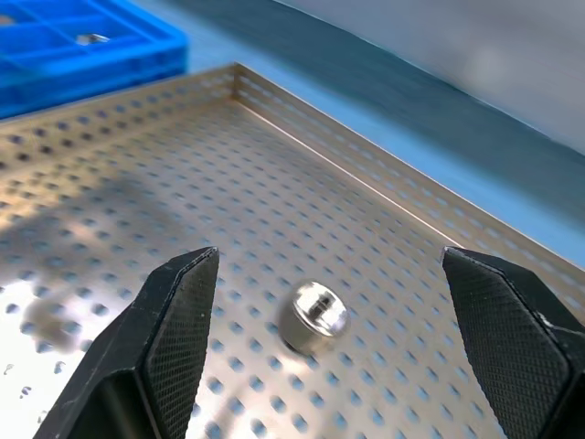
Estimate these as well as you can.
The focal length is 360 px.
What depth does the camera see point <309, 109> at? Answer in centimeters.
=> Approx. 33.2 centimeters.
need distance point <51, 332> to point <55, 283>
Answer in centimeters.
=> Approx. 3.0 centimeters.
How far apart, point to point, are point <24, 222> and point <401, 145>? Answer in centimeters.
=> Approx. 34.1 centimeters.
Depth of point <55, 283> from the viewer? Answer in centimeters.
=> Approx. 20.0 centimeters.
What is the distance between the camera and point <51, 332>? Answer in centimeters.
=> Approx. 18.2 centimeters.
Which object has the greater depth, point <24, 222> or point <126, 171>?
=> Point <126, 171>.
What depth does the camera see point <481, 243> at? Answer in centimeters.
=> Approx. 29.5 centimeters.
